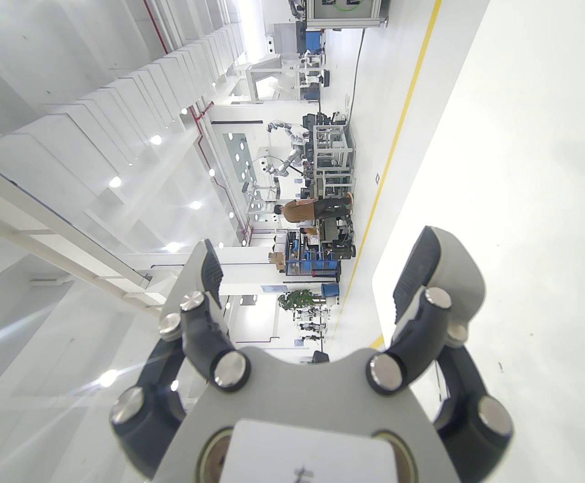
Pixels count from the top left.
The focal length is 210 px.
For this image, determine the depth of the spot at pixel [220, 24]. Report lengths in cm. 563.5 cm.
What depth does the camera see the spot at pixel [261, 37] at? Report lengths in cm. 582.0 cm.
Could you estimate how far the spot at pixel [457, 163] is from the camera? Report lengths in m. 0.357 m.
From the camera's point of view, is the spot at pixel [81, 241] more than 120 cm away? Yes.
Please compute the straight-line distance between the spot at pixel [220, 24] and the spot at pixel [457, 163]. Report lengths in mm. 8072 mm.
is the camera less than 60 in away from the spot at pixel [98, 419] No.
